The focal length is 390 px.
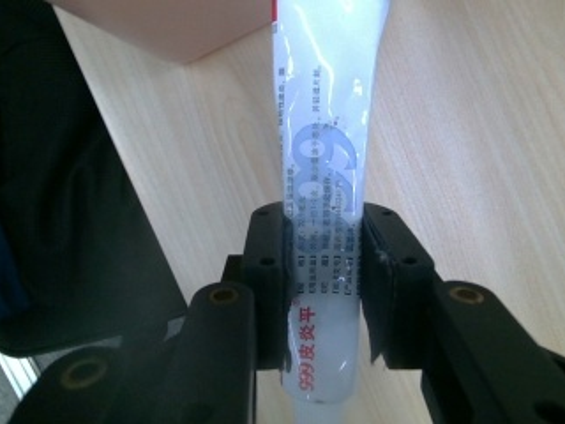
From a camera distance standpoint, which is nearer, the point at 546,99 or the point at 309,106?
the point at 309,106

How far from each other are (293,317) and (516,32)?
0.605 ft

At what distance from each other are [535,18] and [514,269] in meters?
0.127

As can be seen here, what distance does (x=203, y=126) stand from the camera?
0.705ft

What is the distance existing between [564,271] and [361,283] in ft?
0.554

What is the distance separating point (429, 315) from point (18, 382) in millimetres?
1349

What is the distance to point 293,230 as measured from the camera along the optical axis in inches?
3.67

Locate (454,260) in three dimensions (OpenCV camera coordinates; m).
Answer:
(0.094, 0.027, 0.208)

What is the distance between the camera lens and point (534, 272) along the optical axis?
0.667ft

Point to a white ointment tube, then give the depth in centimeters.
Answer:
(323, 166), 8.9 centimeters

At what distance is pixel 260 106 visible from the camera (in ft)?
0.685

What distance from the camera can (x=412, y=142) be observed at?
0.662 ft

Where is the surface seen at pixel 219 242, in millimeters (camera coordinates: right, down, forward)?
(-36, 18, 224)

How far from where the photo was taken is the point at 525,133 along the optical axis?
193 millimetres

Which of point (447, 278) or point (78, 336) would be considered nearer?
point (447, 278)

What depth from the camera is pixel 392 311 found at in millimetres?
76

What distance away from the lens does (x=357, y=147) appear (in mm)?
88
